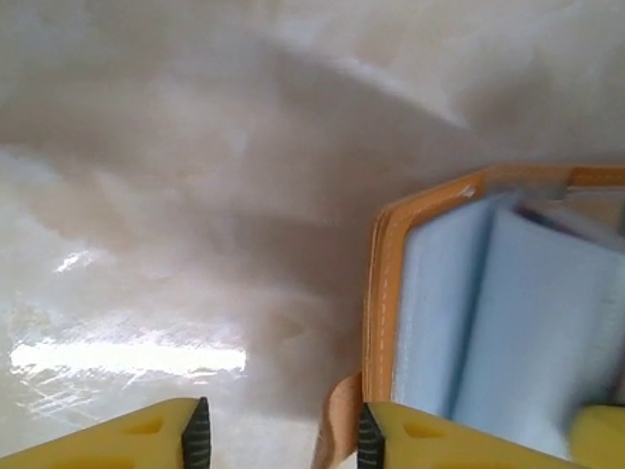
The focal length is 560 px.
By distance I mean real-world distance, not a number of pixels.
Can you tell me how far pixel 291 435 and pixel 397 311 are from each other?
60 mm

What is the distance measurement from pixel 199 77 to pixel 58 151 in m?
0.037

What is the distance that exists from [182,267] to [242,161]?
32mm

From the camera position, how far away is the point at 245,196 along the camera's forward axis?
145 mm

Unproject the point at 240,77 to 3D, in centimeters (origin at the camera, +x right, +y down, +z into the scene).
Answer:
(-1.7, -3.8, 13.4)

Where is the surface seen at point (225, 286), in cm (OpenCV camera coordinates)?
(-2.4, 1.4, 15.1)

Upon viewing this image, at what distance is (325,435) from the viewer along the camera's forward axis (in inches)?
7.13

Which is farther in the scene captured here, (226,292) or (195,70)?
(226,292)

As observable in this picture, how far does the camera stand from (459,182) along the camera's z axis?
16.5cm

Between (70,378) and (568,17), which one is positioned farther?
(568,17)

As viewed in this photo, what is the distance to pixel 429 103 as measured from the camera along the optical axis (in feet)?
0.514

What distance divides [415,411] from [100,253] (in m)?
0.087

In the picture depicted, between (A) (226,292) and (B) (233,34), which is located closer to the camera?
(B) (233,34)

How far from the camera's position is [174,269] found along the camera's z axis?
0.473 ft

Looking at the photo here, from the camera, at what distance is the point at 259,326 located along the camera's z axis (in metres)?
0.160

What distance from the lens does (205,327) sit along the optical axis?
0.503 feet

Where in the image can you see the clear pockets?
(503, 319)

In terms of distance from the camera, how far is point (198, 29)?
127 millimetres
